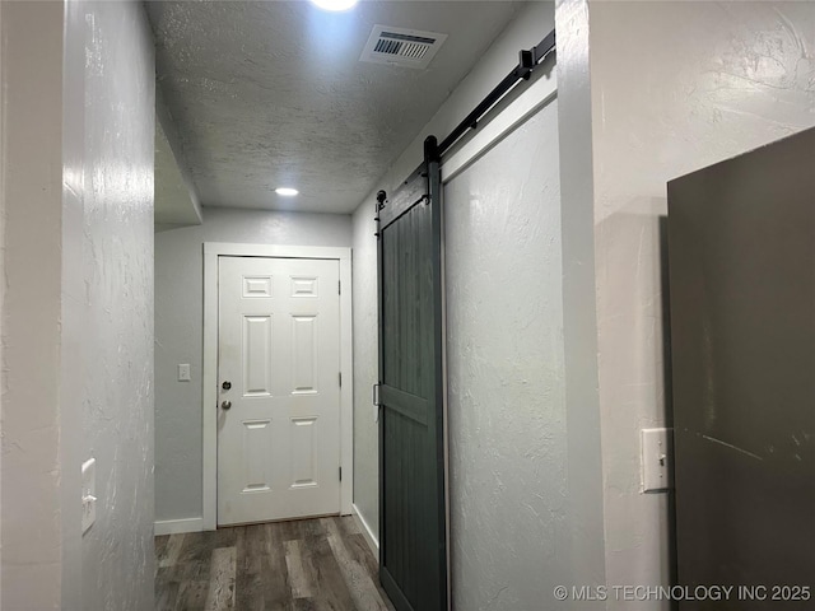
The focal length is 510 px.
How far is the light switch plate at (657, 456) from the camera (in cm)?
92.0
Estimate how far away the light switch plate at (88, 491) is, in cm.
87.3
